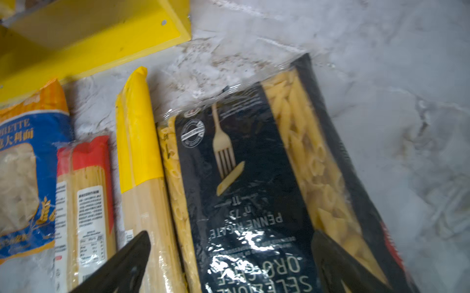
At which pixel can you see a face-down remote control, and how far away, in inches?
Not in view

